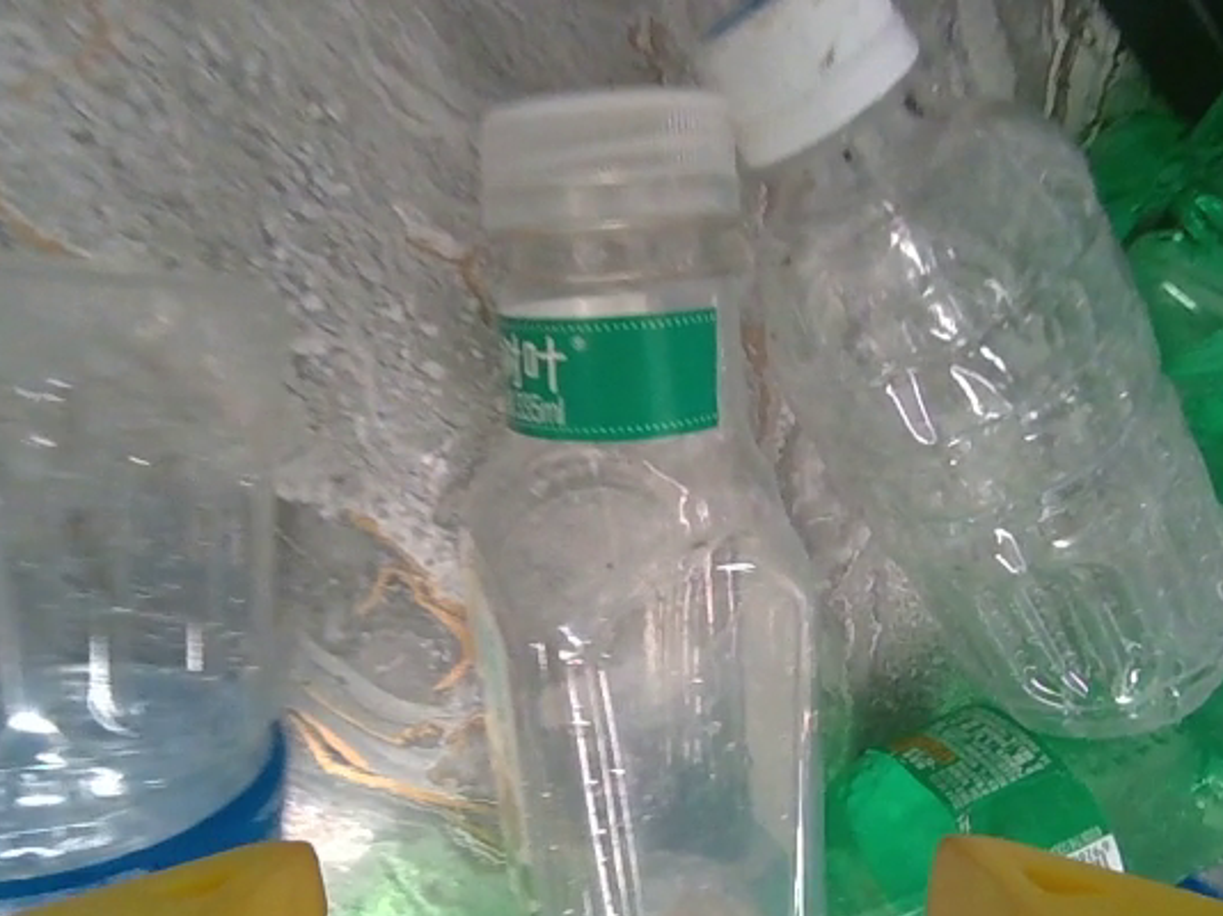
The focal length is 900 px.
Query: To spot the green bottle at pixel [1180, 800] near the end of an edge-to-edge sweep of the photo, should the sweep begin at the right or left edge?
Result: left
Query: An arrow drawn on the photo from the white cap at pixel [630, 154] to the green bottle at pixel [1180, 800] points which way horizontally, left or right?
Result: right
